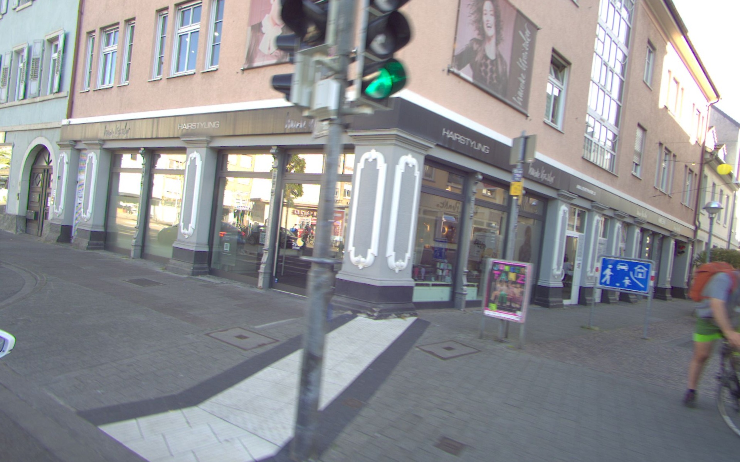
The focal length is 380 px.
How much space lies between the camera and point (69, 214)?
12530mm

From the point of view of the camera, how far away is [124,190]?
11.5 metres

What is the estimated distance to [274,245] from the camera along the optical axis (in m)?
8.33

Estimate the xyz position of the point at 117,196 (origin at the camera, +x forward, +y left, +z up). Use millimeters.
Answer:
(12077, 8061, 1358)

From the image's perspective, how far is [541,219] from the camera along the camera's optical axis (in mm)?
11161

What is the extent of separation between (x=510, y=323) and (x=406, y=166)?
3.16 meters

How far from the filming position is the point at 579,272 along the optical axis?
40.7 feet

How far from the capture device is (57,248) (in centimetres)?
1137

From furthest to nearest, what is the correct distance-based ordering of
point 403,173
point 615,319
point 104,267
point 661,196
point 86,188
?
1. point 661,196
2. point 86,188
3. point 615,319
4. point 104,267
5. point 403,173

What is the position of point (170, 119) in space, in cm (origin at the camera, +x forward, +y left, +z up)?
(973, 515, 301)

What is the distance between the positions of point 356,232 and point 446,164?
8.49 ft

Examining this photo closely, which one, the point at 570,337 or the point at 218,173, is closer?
the point at 570,337

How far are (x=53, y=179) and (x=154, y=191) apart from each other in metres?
3.53

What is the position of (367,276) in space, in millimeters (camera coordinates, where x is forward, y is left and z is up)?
(6744, 76, -599)

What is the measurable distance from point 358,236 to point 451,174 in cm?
320

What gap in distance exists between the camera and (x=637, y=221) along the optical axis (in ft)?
49.3

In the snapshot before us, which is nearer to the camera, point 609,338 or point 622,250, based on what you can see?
point 609,338

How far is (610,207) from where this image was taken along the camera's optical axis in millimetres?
13284

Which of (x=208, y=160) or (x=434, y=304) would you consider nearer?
(x=434, y=304)

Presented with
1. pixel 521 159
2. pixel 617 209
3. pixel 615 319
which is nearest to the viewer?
pixel 521 159

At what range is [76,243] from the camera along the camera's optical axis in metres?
11.8

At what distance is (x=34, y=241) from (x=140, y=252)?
5.34m

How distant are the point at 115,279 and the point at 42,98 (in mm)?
10480
